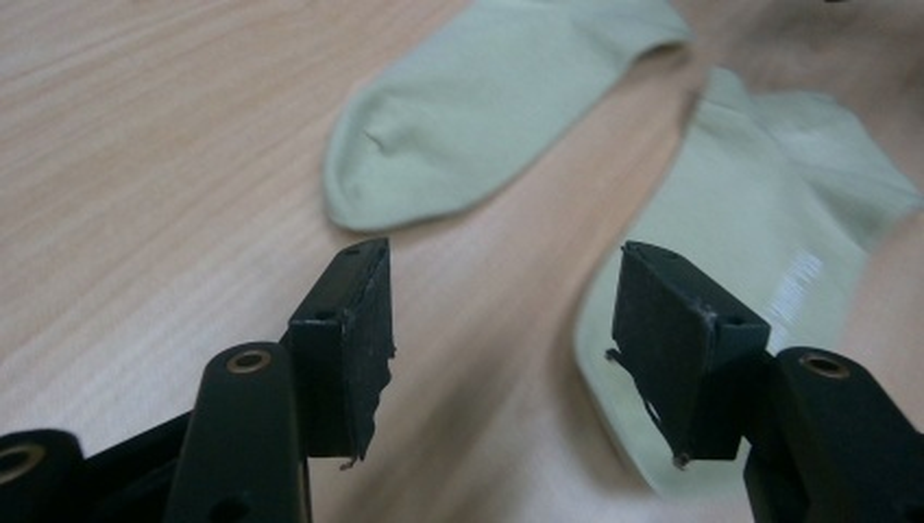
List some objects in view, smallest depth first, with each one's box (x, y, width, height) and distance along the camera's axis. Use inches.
- light green sock: [575, 70, 349, 427], 7.3 in
- light green sock: [325, 0, 364, 231], 7.4 in

